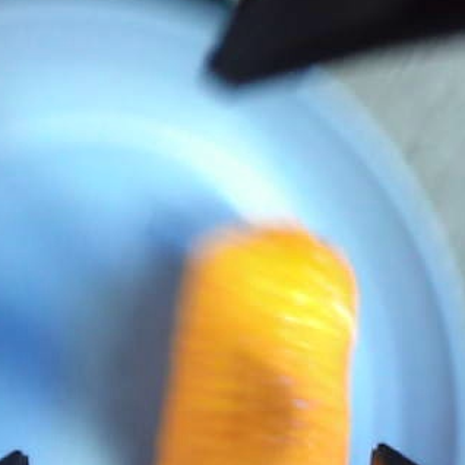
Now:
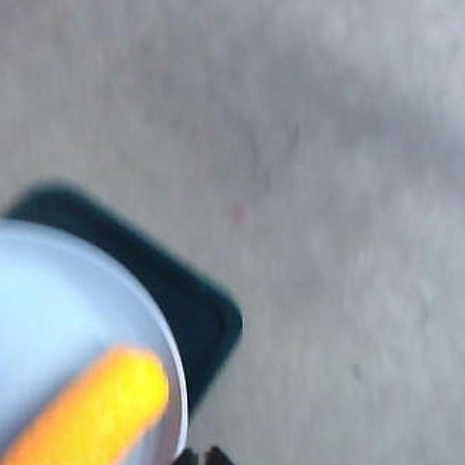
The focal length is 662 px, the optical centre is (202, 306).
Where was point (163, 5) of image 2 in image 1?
out of view
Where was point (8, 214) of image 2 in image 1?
out of view
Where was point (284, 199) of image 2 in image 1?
out of view
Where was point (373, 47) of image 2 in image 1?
out of view
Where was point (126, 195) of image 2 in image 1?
out of view
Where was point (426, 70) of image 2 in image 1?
out of view
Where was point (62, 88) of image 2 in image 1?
out of view
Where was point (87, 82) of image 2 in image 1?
out of view
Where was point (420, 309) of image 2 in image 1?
out of view
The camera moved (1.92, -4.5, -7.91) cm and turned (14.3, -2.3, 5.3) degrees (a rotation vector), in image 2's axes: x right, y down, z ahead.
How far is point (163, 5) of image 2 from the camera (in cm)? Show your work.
In image 1: out of view, so can't triangulate
Depth by eye ≈ 55.2 cm
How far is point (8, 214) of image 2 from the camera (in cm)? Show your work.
In image 1: out of view, so can't triangulate
Depth by eye ≈ 43.5 cm
